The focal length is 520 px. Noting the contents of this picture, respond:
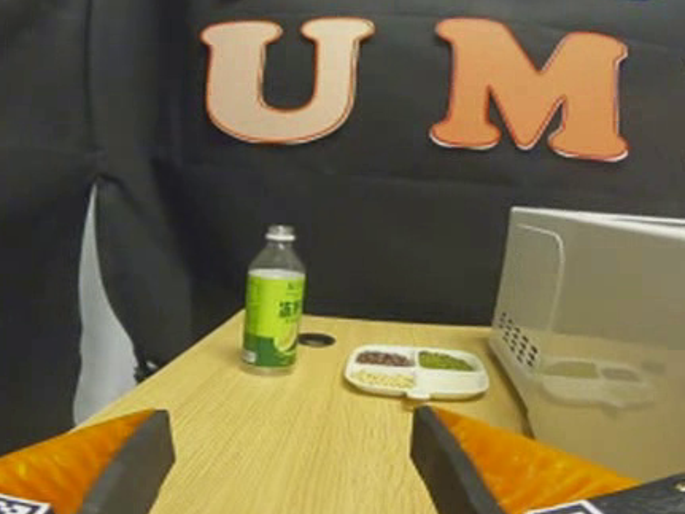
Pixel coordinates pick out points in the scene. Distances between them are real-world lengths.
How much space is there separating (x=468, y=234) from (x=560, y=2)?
0.55m

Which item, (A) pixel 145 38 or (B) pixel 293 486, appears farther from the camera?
(A) pixel 145 38

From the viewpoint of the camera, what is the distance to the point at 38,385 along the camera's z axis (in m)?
0.84

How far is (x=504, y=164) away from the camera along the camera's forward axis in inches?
34.16

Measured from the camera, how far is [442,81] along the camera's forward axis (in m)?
0.85

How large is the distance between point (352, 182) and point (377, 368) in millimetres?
434

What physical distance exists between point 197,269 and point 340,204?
13.95 inches

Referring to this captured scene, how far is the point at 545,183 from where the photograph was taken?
86.7 centimetres

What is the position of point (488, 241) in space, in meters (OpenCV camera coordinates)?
(0.268, -0.030, 0.902)

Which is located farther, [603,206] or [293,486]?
[603,206]

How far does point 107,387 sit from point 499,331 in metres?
0.91

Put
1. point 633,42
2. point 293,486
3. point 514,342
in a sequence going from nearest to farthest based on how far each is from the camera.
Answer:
point 293,486
point 514,342
point 633,42

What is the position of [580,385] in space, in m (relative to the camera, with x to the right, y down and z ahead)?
(0.190, 0.118, 0.362)

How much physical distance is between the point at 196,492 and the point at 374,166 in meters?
0.71

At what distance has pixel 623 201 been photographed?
854 mm

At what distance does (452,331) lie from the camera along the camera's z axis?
0.83 m

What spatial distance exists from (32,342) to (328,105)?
74.5 cm

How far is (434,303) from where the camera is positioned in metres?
0.94

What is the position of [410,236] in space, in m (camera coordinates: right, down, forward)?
(0.125, -0.041, 0.917)

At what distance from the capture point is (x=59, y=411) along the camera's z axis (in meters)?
0.91

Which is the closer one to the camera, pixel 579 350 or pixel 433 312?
pixel 579 350

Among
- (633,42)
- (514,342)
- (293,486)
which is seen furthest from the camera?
(633,42)

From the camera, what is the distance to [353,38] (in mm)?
850
